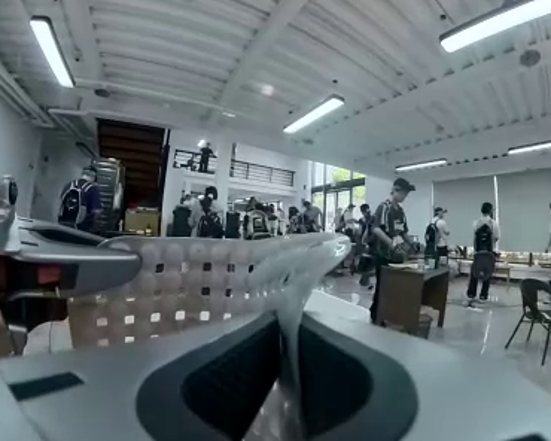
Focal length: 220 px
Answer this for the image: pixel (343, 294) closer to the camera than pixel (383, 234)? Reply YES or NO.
NO
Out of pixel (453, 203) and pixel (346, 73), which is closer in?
pixel (346, 73)
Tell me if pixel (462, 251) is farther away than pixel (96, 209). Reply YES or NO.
YES
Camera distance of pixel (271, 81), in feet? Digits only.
8.4
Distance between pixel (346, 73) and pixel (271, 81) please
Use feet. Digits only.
3.1
